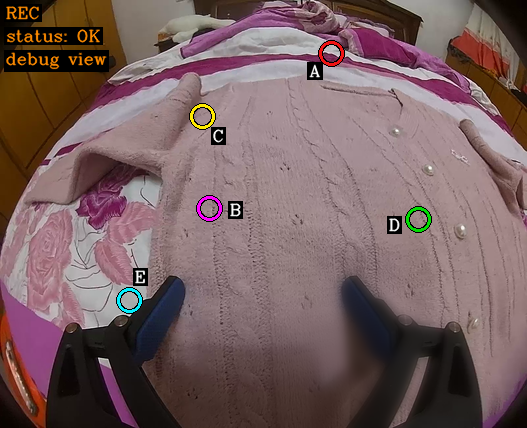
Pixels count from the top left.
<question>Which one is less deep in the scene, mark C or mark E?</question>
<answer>mark E</answer>
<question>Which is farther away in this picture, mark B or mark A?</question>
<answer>mark A</answer>
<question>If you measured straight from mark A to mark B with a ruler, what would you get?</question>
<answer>592 mm</answer>
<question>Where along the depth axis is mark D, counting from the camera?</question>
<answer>113 mm</answer>
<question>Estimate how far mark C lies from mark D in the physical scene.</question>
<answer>229 mm</answer>
